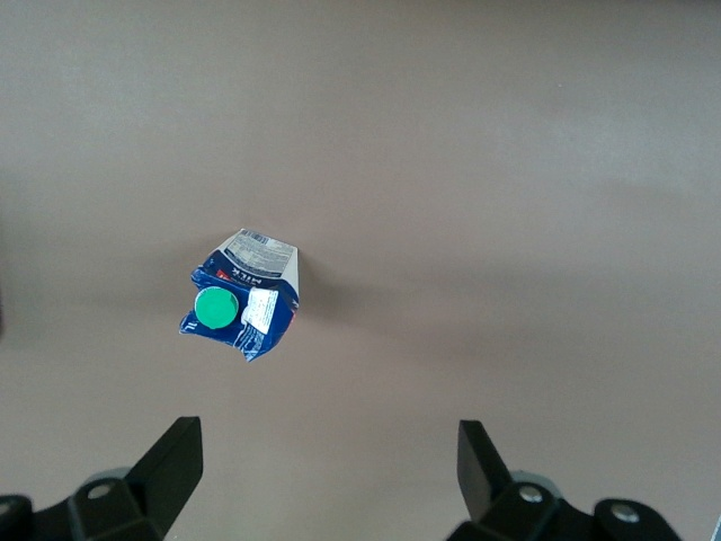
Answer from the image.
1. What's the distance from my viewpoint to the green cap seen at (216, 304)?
34.1 centimeters
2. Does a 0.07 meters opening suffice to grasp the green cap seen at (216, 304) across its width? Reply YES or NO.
YES
